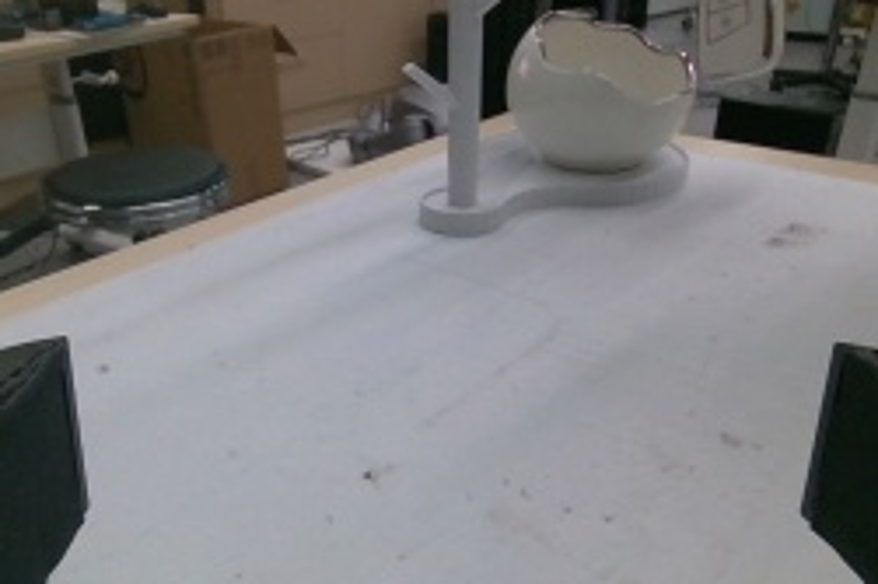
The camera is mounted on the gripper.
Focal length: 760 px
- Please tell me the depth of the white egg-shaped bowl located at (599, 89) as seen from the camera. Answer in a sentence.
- The white egg-shaped bowl located at (599, 89) appears at a camera distance of 51.1 centimetres.
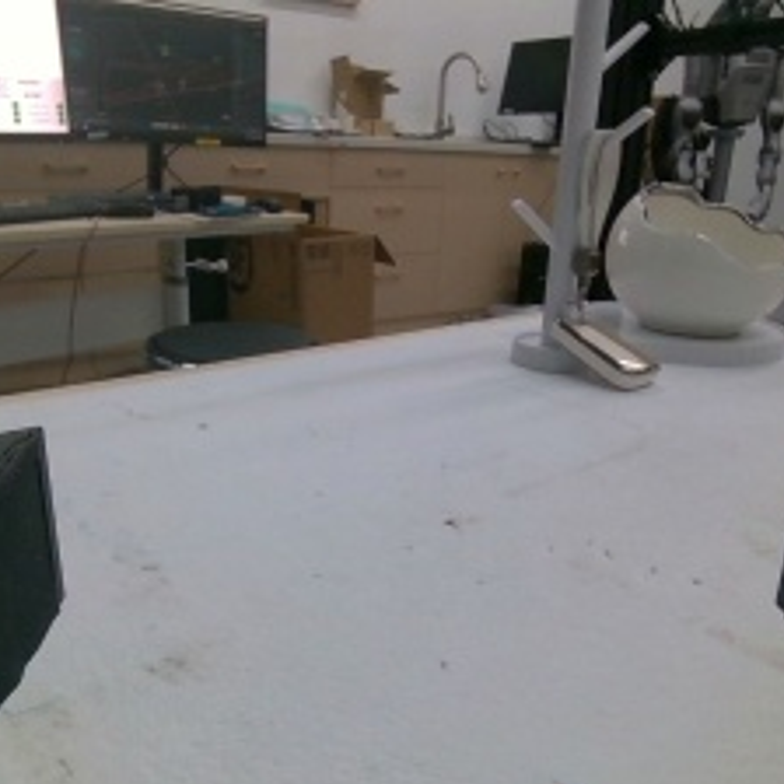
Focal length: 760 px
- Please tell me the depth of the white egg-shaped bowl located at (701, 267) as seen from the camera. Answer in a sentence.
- The white egg-shaped bowl located at (701, 267) appears at a camera distance of 52.8 centimetres.
